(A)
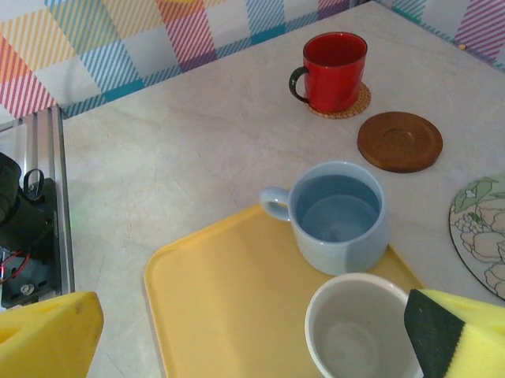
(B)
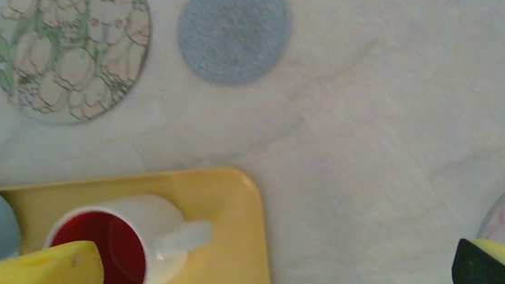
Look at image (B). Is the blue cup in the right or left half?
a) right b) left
b) left
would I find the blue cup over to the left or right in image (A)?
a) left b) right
b) right
